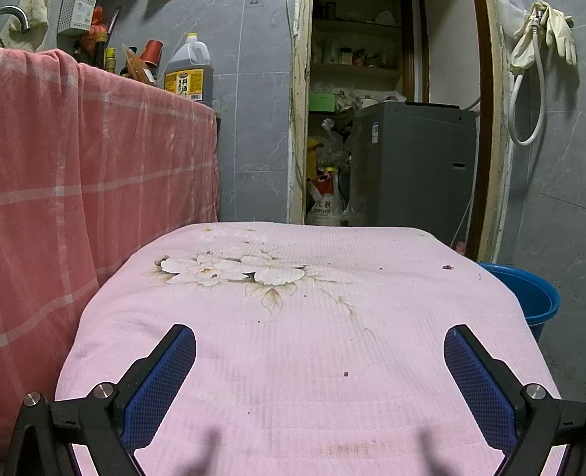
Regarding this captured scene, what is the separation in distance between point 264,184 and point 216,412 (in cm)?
76.6

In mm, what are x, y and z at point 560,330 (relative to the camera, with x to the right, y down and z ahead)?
(838, 295, 608)

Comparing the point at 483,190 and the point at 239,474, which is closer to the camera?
the point at 239,474

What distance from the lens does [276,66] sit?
29.83 inches

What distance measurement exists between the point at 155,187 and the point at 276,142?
463 mm

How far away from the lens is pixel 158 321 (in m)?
0.216

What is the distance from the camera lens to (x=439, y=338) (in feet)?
0.637

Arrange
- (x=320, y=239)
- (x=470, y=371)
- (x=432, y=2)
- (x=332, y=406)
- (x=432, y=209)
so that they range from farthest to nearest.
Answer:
(x=432, y=2) > (x=432, y=209) > (x=320, y=239) > (x=332, y=406) > (x=470, y=371)

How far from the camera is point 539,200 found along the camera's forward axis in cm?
75.4

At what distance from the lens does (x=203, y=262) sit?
0.331 m

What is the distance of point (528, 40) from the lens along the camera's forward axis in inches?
21.70

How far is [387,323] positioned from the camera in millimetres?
216

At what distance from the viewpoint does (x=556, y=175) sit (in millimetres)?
655

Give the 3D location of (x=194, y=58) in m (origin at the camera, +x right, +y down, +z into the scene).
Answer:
(-0.287, -0.501, 0.686)

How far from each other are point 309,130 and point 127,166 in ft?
5.352

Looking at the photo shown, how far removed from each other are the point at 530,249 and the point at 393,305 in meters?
0.947

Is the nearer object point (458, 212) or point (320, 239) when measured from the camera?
point (320, 239)

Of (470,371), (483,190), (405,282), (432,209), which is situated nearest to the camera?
(470,371)

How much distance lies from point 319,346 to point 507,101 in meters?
1.065

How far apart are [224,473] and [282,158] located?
2.667 ft

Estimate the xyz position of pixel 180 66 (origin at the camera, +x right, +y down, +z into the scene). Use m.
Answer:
(-0.322, -0.475, 0.682)

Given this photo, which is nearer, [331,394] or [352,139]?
[331,394]

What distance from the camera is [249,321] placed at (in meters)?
0.223
